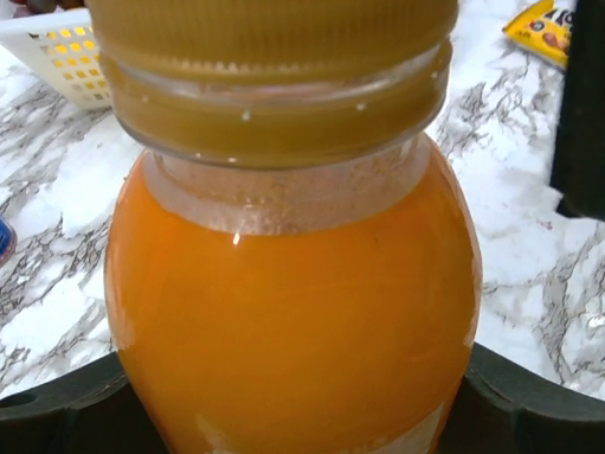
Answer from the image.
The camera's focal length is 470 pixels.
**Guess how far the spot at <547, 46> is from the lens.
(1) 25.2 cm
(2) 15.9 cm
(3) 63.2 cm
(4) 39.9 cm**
4

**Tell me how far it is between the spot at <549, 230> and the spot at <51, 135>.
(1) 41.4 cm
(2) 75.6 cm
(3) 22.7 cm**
1

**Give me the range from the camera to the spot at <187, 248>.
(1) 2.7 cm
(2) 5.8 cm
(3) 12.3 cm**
2

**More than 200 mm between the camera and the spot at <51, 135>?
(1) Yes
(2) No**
1

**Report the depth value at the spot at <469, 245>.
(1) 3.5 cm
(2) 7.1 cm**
2

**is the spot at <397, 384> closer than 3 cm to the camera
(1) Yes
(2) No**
2

